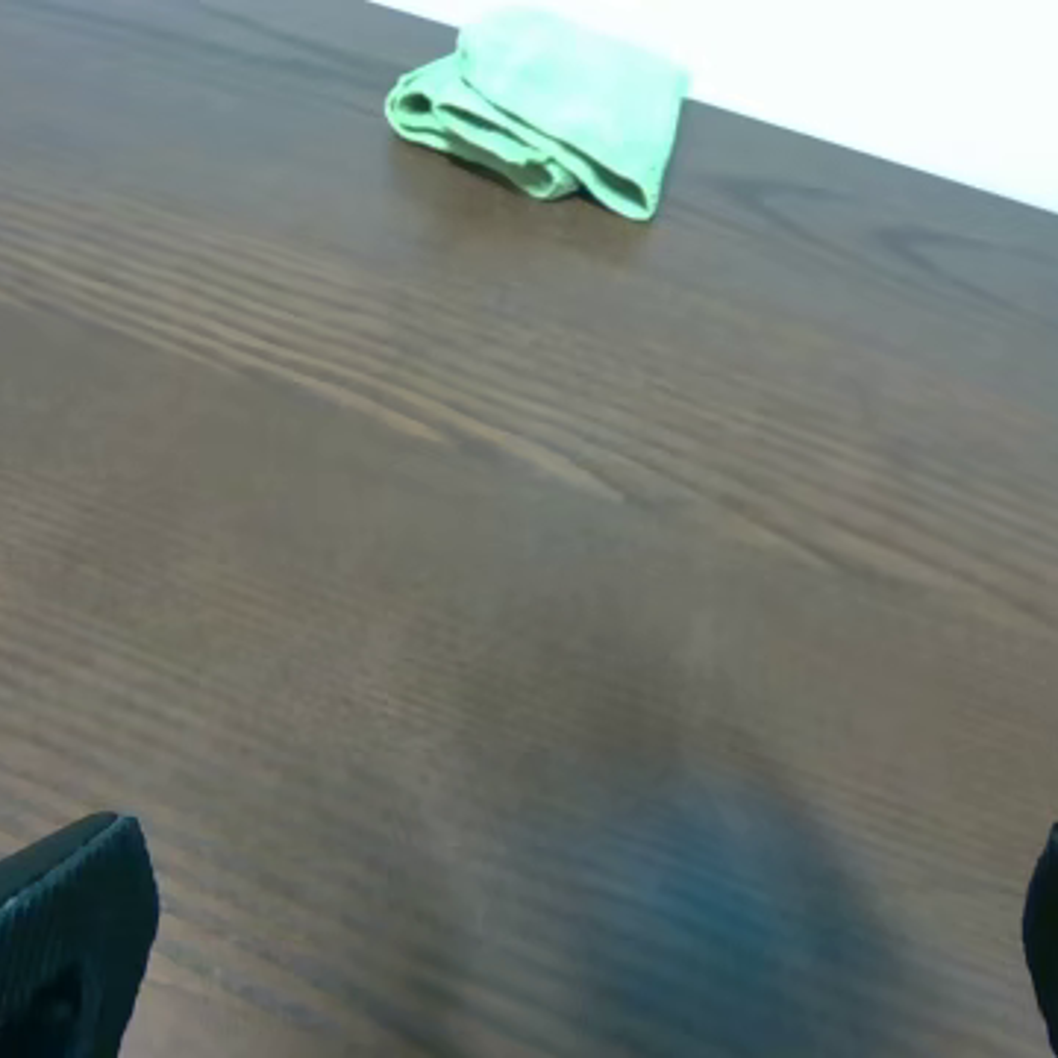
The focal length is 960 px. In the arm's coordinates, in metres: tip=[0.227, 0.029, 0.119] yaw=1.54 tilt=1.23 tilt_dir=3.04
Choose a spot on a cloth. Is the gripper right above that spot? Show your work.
Cloth: at (548, 101)
Spot straight below the gripper: below the picture
Offset right in the picture ≈ -0.001 m
Offset up in the picture ≈ 0.406 m
Picture right, in the arm's axes = (cos(yaw), sin(yaw)) = (cos(1.54), sin(1.54)) = (0.031, 1.000)
Picture up, in the arm's axes = (-sin(yaw), cos(yaw)) = (-1.000, 0.031)
Move = offset right · picture right + offset up · picture up = -0.001 · (0.031, 1.000) + 0.406 · (-1.000, 0.031) = (-0.406, 0.012) m
New position = tip + move = (0.227, 0.029) + (-0.406, 0.012) = (-0.179, 0.041) m
Distance to move = √((-0.406)² + 0.012²) = 0.406 m
Lined up (within 0.02 m)? 0.406 ≥ 0.02, so no
